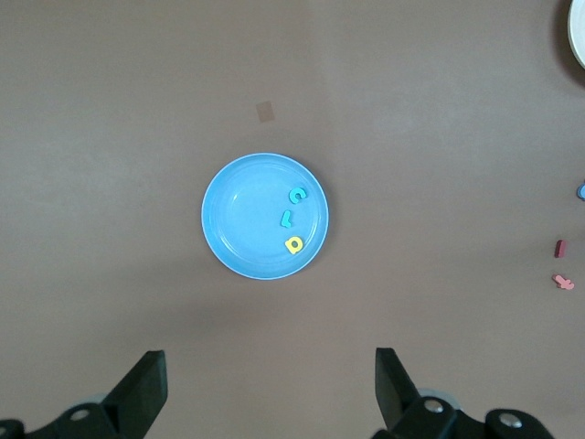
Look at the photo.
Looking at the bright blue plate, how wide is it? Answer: approximately 196 mm
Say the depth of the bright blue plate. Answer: approximately 569 mm
